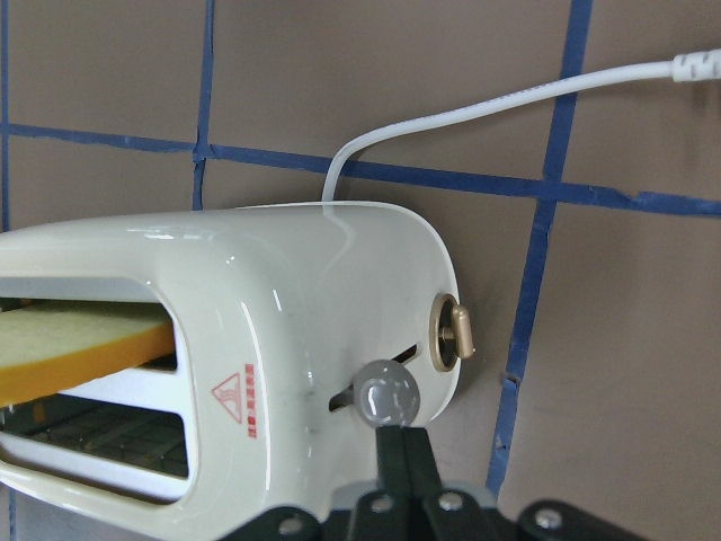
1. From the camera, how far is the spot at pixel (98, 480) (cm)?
Estimated at 22.2 centimetres.
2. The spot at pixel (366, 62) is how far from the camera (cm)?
The camera is 31.3 centimetres from the spot at pixel (366, 62).
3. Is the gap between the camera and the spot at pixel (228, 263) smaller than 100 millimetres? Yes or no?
No
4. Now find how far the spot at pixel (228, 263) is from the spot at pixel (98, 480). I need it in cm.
Around 12.3 centimetres.
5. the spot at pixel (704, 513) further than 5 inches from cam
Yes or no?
Yes
